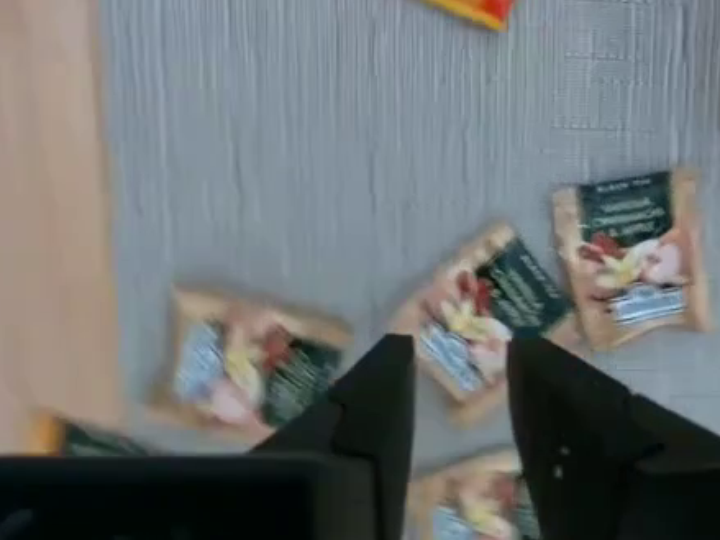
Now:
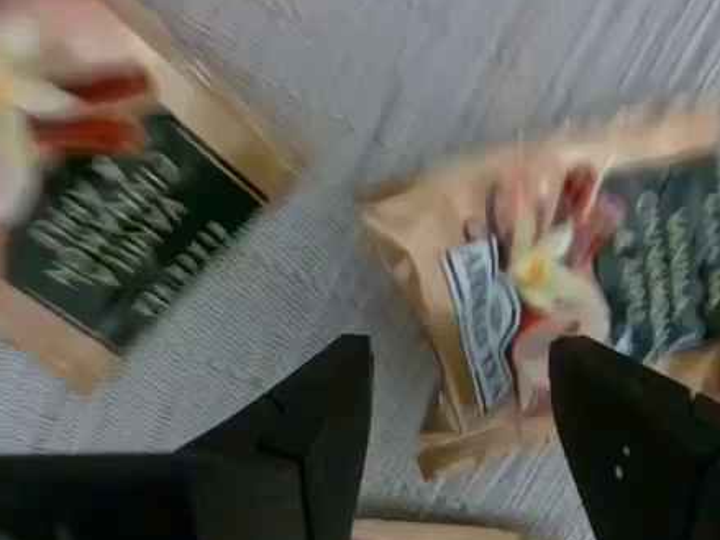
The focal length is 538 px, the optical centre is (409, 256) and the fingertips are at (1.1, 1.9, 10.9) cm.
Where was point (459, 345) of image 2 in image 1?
[444, 371]
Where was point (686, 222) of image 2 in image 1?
[520, 275]
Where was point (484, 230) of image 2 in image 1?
[430, 320]
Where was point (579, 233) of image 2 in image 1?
[476, 300]
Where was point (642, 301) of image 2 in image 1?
[519, 315]
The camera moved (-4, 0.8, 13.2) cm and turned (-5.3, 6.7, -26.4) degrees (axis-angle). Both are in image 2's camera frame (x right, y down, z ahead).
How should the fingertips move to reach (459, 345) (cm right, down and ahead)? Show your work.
In image 1: (444, 371)
Lens distortion: small
Corrected for the turn = (444, 371) rotated by (5.3, -6.7, 26.4) degrees = (340, 311)
Shift in x = 340 - 459 = -119 px
Pixels from centre = 340 - 409 = -69 px
Depth = (focal length * move right - pixels from centre * move ahead) / shift = (538 * (-4) - (-69) * 13.2) / (-119) = (-2152 - (-910.8)) / (-119) = -1241.2 / (-119) = 10.4 cm
Right of the camera = (x - centre x) * depth / focal length = (459 - 409) * 10.4 / 538 = 1.0 cm
Down from the camera = (y - centre y) * depth / focal length = (345 - 256) * 10.4 / 538 = 1.7 cm
Offset = (right, down, depth) - fingertips = (1.0, 1.7, 10.4) - (1.1, 1.9, 10.9) = (-0.1, -0.2, -0.5) cm
Between the fingers? yes
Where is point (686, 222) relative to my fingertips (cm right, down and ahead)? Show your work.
In image 1: (520, 275)
Lens distortion: small
Corrected for the turn = (520, 275) rotated by (5.3, -6.7, 26.4) degrees = (449, 259)
Shift in x = 449 - 686 = -237 px
Pixels from centre = 449 - 409 = 40 px
Depth = (focal length * move right - pixels from centre * move ahead) / shift = (538 * (-4) - 40 * 13.2) / (-237) = (-2152 - 528) / (-237) = -2680 / (-237) = 11.3 cm
Right of the camera = (x - centre x) * depth / focal length = (686 - 409) * 11.3 / 538 = 5.8 cm
Down from the camera = (y - centre y) * depth / focal length = (222 - 256) * 11.3 / 538 = -0.7 cm
Offset = (right, down, depth) - fingertips = (5.8, -0.7, 11.3) - (1.1, 1.9, 10.9) = (4.7, -2.6, 0.4) cm
Between the fingers? no
